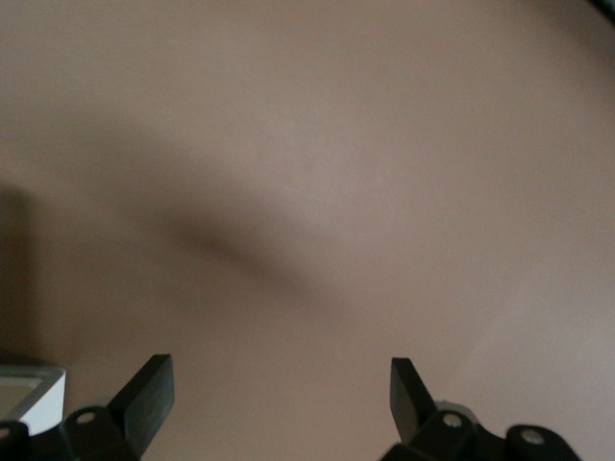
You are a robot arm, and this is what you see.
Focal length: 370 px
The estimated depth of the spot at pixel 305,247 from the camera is 39cm.
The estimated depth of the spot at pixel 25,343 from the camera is 36cm.
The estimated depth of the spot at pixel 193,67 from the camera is 35cm.
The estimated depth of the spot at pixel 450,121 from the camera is 39cm.
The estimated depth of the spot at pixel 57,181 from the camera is 35cm.
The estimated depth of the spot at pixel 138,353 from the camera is 38cm.
